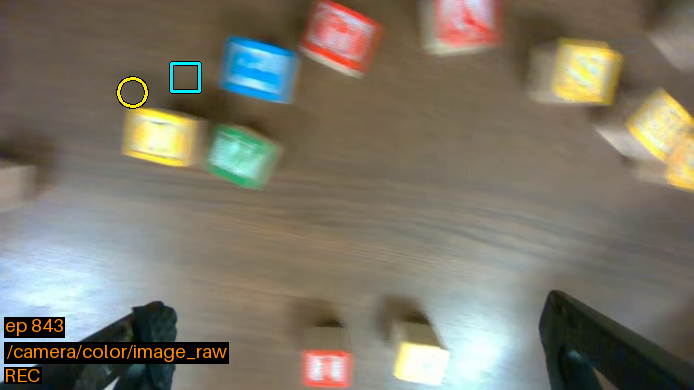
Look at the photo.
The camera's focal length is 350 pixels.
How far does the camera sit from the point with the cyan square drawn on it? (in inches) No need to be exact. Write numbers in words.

nine inches

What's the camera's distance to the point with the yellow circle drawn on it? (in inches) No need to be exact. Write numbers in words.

nine inches

